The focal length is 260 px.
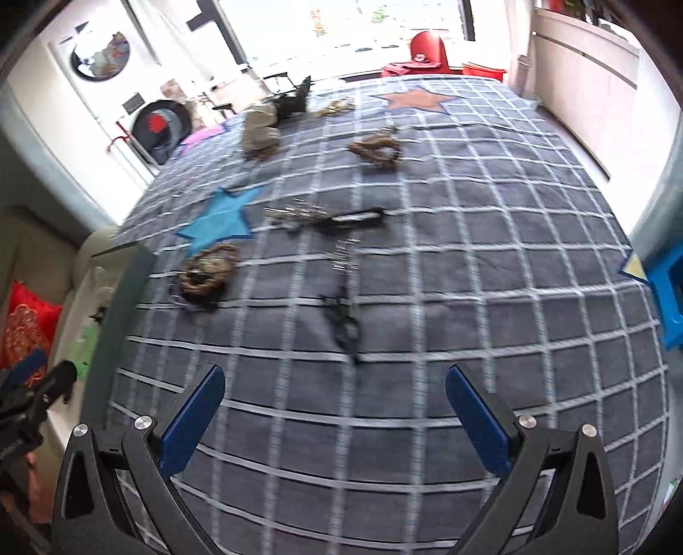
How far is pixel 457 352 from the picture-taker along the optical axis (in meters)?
0.14

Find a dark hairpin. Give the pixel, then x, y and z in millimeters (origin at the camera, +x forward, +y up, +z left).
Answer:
[342, 218], at (211, 61, -7)

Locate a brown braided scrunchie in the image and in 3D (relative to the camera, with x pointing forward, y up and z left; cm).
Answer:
[209, 269], at (21.9, 2.0, 11.3)

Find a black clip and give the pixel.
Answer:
[344,322]

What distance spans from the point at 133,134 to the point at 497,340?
1.95m

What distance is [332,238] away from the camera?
0.688 feet

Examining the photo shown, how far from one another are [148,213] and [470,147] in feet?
1.62

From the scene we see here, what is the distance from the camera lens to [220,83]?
1.27 m

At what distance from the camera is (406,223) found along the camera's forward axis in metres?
0.20

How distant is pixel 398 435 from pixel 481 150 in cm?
28.0

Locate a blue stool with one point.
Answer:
(670, 295)

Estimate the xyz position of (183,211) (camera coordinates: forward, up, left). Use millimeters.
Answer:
(313, 112, 212)

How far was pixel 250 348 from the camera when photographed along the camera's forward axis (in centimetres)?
18.0

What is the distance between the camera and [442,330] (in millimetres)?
151

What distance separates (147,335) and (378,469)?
0.800 feet

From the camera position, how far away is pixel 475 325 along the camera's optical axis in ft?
0.48

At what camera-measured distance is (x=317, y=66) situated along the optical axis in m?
1.51

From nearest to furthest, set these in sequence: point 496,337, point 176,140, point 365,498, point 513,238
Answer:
point 365,498
point 496,337
point 513,238
point 176,140

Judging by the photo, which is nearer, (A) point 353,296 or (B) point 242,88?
(A) point 353,296

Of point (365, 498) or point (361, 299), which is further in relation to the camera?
point (361, 299)

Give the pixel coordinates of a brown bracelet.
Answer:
(378, 150)

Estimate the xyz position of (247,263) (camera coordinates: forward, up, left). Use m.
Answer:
(0.222, 0.025, 0.076)
